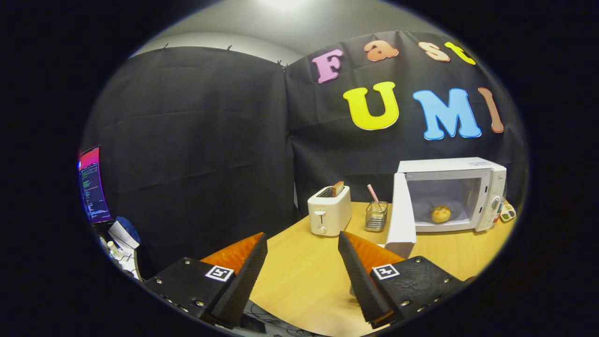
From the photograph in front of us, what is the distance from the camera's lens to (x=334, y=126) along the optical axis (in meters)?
0.837

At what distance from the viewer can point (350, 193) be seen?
0.850 m

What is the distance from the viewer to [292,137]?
1.023m

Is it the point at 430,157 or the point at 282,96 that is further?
the point at 282,96

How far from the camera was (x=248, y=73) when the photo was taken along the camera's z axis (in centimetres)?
74.6

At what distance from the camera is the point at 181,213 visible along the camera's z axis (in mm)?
515

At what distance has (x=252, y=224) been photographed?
778 millimetres

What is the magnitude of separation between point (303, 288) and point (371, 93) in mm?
979

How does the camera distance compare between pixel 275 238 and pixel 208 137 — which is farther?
pixel 208 137

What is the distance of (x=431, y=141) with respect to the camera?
1.734 ft

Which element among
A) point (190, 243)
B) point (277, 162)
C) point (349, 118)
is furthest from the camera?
point (277, 162)

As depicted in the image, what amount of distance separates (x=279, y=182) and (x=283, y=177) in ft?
0.171

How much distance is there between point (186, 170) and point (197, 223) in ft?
0.952

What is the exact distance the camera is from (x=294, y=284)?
0.282 metres

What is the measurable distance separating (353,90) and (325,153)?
0.474 metres

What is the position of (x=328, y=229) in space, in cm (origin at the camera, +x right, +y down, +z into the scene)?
(8.1, 21.0, 47.7)

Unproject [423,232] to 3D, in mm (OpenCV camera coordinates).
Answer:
(383, 212, 343)

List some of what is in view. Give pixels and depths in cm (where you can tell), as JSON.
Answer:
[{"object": "table", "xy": [309, 276], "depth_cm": 31.0}, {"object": "food", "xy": [441, 214]}, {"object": "toaster", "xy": [329, 216], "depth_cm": 46.2}, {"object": "microwave", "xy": [451, 194]}, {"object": "pink stick", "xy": [372, 193]}, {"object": "wire holder", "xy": [376, 217]}]
